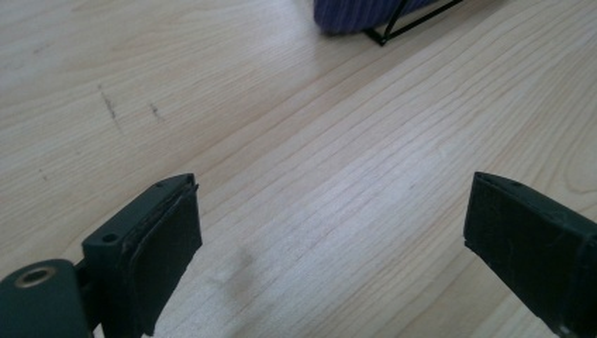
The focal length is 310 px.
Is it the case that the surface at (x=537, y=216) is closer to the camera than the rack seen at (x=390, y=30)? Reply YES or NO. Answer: YES.
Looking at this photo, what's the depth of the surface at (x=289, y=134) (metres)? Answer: 0.167 m.
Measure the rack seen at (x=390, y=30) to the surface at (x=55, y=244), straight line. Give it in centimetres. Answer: 21.6 cm.
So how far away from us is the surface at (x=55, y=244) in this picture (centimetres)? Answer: 14.2 cm.
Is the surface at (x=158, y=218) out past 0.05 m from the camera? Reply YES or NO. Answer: YES.
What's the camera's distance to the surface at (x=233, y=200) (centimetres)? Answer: 15.0 cm.
